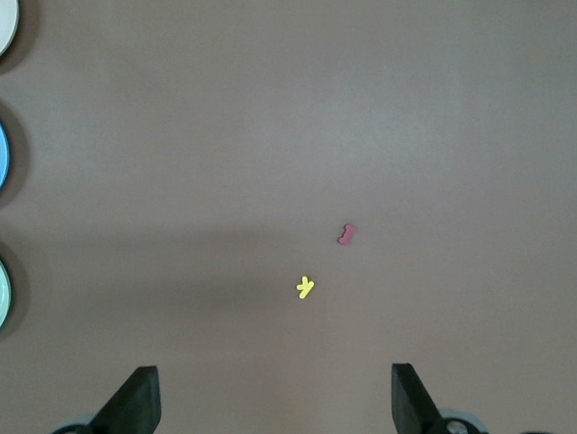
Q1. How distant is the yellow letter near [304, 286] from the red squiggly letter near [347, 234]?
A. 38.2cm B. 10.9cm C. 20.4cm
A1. B

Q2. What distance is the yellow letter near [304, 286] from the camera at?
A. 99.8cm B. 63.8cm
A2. B

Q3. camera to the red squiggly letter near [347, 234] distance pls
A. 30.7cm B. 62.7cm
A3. B

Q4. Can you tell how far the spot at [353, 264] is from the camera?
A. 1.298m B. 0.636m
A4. B

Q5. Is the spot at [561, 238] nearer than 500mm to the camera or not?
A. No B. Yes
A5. A

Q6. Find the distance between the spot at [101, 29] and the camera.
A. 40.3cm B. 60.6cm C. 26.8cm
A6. B

